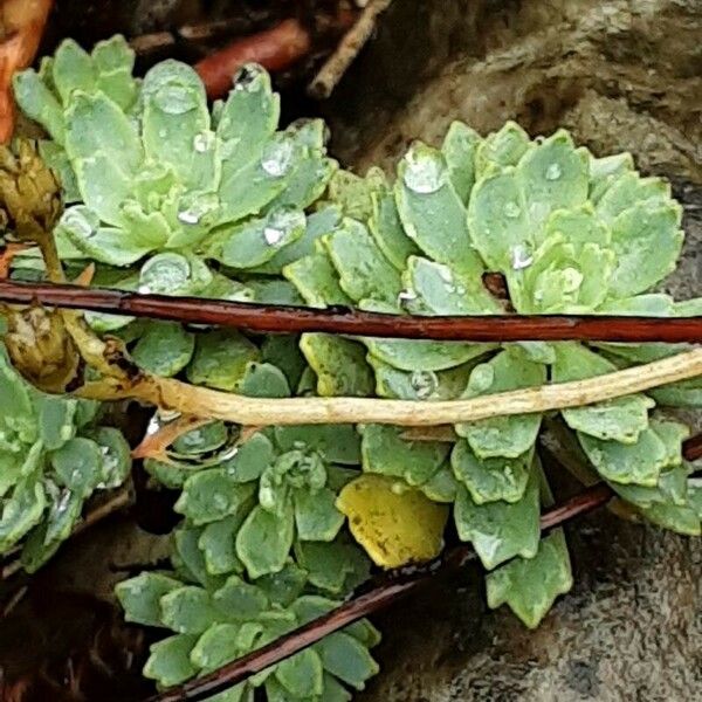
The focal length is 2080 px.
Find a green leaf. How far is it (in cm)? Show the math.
Pixel: (434, 208)
Edges: (410, 149), (460, 270)
Span in the image = sqrt((460 - 410)^2 + (270 - 149)^2) = 131 px
True span: about 1.1 cm
Distance from the camera = focal length * true span / span in the image = 2080 * 1.1 / 131 = 17.5 cm
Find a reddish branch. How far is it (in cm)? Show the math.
Pixel: (255, 52)
Edges: (201, 77), (308, 32)
Span in the image = sqrt((308 - 201)^2 + (77 - 32)^2) = 116 px
True span: about 1.3 cm
Distance from the camera = focal length * true span / span in the image = 2080 * 1.3 / 116 = 23.3 cm
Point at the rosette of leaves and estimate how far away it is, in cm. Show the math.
Pixel: (174, 173)
Edges: (15, 84), (305, 248)
Span in the image = sqrt((305 - 15)^2 + (248 - 84)^2) = 333 px
True span: about 3.0 cm
Distance from the camera = focal length * true span / span in the image = 2080 * 3.0 / 333 = 18.7 cm
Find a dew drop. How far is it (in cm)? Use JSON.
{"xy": [422, 171], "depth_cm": 18.0}
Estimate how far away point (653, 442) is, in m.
0.175
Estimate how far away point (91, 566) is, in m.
0.208
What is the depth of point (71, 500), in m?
0.181
